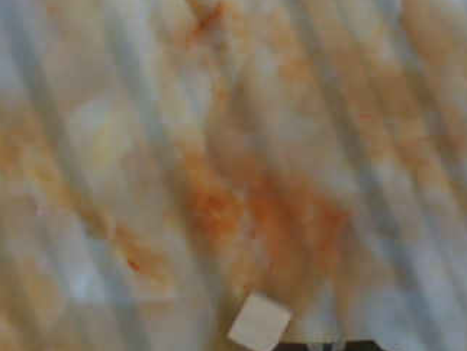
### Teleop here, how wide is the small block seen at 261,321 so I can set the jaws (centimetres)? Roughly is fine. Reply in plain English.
The span of the small block seen at 261,321 from edge to edge is 2 centimetres.

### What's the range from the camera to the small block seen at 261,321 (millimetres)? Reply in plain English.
From the viewpoint of this photo, the small block seen at 261,321 is 290 millimetres away.

